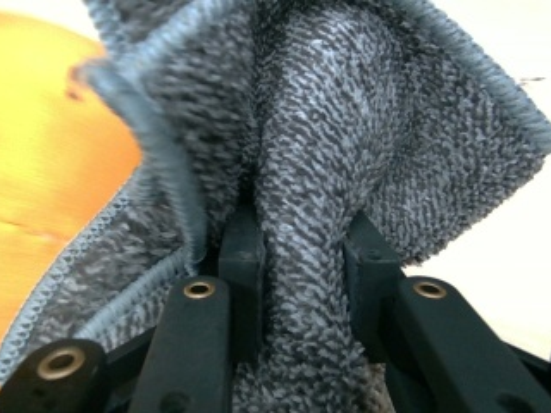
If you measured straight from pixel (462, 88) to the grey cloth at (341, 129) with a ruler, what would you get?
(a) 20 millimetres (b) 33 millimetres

b

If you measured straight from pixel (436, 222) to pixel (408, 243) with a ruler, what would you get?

9 millimetres

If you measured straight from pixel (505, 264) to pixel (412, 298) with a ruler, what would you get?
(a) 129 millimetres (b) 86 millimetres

a

